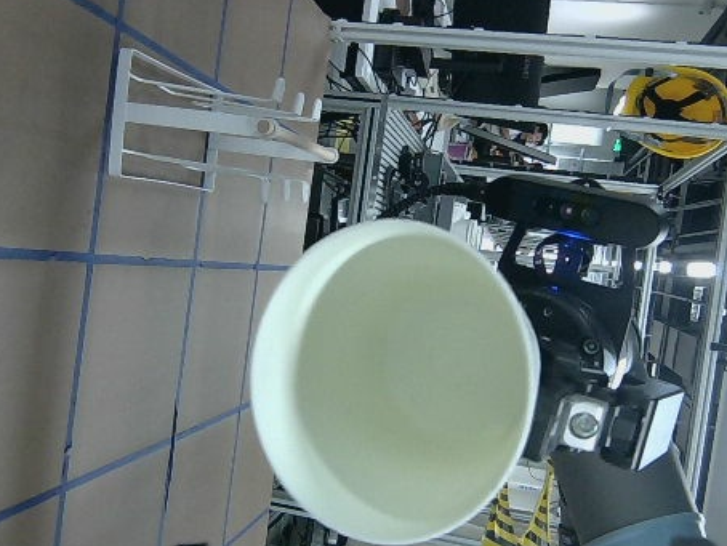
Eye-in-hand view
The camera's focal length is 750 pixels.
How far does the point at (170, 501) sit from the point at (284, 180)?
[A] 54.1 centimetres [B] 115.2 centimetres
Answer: [A]
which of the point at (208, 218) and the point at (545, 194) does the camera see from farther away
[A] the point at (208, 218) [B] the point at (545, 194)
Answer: [A]
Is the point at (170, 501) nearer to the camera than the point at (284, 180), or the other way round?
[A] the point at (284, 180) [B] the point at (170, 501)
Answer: [B]
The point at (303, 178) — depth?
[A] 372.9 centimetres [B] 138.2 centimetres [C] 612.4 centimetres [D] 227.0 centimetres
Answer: [B]
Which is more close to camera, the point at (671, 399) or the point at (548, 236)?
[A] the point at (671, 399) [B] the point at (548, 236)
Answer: [A]
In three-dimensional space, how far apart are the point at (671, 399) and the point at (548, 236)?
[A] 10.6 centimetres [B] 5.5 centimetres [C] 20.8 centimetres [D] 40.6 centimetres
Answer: [A]
